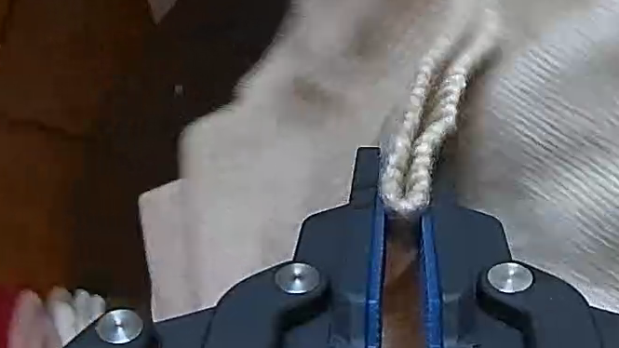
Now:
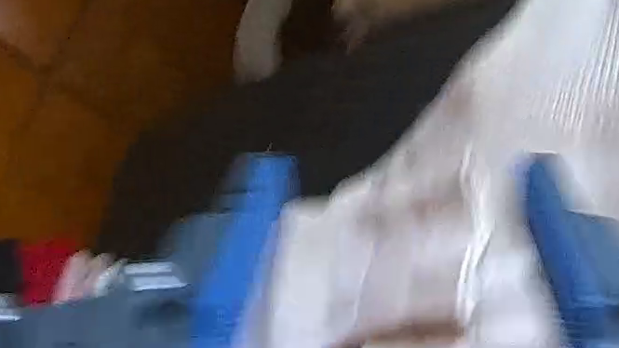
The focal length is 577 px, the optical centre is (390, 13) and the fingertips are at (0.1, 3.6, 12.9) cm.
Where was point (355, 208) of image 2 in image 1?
[273, 89]
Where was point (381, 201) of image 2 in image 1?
[304, 66]
